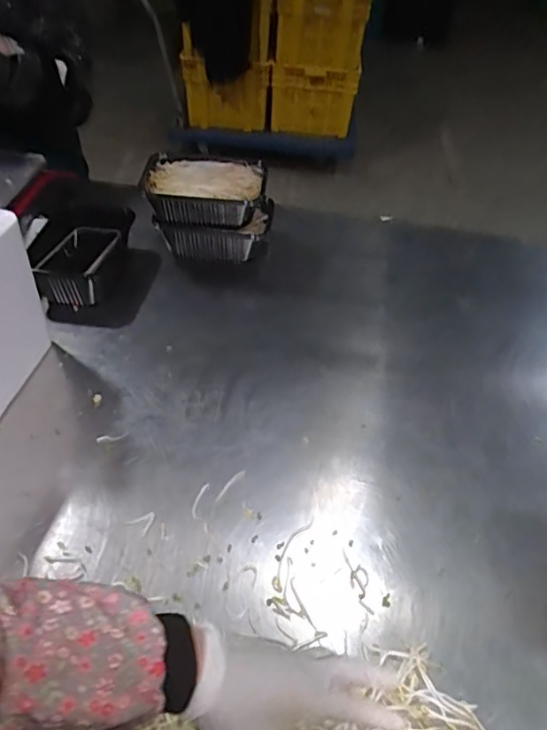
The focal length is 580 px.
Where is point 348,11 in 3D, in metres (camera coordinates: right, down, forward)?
(0.326, -1.540, 2.522)

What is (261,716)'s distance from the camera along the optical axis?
1.257 ft

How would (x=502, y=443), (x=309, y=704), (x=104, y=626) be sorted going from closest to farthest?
(x=104, y=626)
(x=309, y=704)
(x=502, y=443)

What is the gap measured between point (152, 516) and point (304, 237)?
0.56 meters

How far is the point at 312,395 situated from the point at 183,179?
391mm

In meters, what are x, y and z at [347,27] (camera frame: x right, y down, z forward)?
(0.325, -1.481, 2.547)

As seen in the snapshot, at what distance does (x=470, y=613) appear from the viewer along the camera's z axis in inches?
22.02

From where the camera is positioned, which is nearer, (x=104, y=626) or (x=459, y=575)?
(x=104, y=626)

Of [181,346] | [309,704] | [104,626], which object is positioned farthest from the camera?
[181,346]

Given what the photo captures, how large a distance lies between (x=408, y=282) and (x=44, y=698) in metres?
0.78

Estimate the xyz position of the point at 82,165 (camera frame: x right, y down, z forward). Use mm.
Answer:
(-404, -422, 1225)

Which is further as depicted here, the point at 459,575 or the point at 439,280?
the point at 439,280

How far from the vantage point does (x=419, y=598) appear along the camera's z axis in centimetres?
56.8

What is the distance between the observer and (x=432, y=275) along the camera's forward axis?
95.8 cm

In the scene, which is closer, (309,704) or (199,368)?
(309,704)

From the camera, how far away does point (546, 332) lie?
885mm

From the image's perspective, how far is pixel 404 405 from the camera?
29.85 inches

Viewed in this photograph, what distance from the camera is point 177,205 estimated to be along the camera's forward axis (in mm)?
862

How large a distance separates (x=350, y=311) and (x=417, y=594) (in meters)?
0.44

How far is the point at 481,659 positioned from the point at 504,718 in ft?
0.15

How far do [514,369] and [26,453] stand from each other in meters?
0.65

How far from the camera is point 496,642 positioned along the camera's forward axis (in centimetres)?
54.3

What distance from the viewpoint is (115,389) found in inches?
28.82
